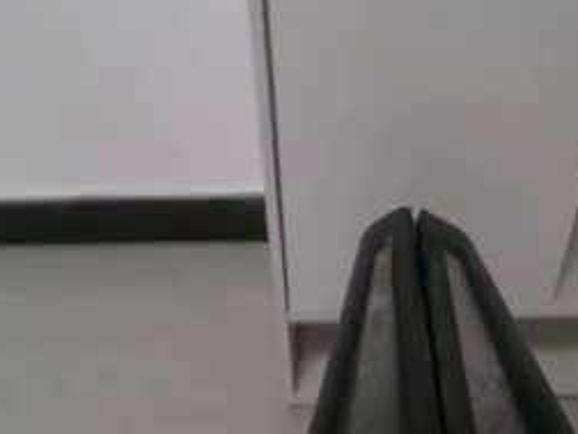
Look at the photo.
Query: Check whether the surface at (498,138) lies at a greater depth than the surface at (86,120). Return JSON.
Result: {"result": false}
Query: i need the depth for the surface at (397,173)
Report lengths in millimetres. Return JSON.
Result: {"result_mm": 617}
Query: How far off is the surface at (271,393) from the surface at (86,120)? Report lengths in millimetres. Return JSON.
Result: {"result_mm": 398}
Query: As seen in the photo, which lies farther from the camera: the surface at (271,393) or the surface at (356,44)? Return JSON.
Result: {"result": "surface at (271,393)"}
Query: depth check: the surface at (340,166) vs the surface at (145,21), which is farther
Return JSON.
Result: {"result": "surface at (145,21)"}
